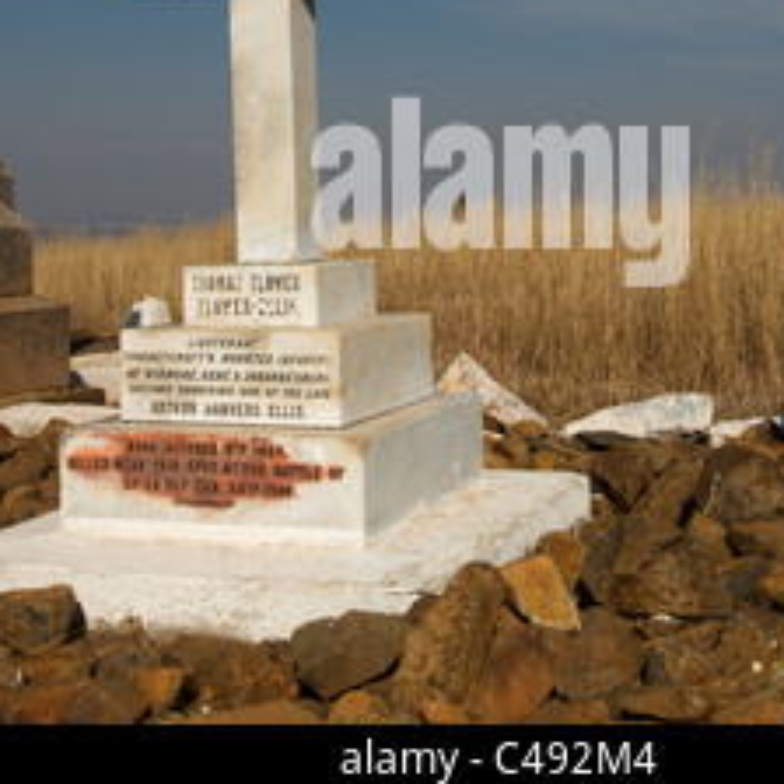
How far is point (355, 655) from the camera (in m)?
3.243
